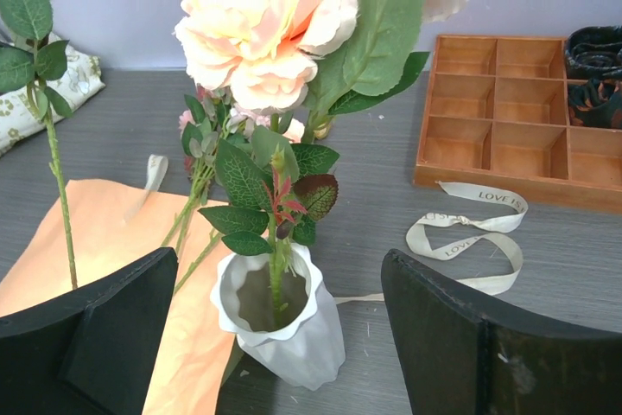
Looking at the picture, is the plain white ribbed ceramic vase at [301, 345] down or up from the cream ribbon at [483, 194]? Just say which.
Down
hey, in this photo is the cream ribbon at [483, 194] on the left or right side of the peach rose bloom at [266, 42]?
Right
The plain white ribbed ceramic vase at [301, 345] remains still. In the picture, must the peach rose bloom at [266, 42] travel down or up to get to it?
Down
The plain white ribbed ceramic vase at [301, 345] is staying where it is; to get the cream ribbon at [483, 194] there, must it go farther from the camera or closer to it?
Closer
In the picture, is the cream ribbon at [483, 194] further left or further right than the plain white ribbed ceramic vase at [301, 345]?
Right
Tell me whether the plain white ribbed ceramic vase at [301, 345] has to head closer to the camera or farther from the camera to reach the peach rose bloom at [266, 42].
Closer
